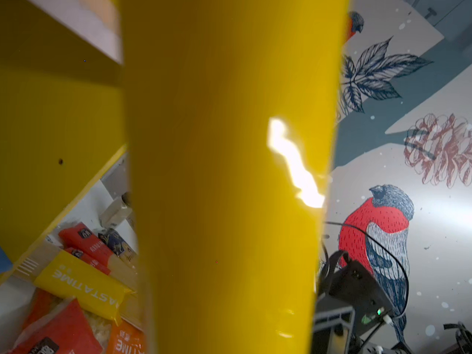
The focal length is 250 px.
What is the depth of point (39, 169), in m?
0.266
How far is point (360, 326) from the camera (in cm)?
26.3
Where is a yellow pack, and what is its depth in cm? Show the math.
Location: (69, 278)
Edge pixels: (46, 266), (121, 303)
Apparent size = √((121 - 46)² + (303 - 266)²) = 84 px
Actual size ≈ 14.0 cm
Depth = focal length · actual size / apparent size = 250 · 14.0 / 84 = 41.7 cm
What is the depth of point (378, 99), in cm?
64.1
